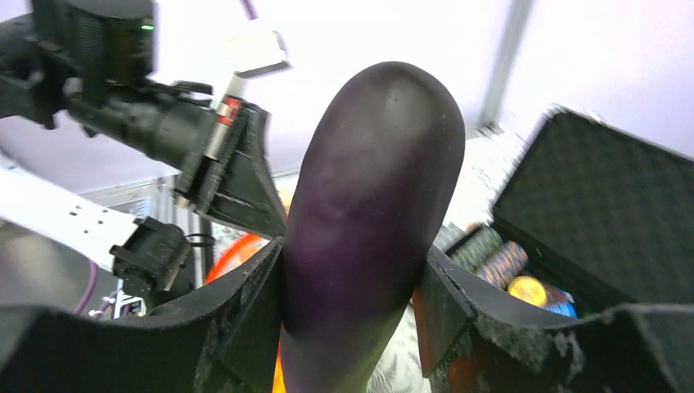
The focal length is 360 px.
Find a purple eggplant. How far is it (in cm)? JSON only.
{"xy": [381, 164], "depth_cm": 9.0}
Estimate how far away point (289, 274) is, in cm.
11.6
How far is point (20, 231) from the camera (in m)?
0.64
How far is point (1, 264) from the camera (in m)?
0.59
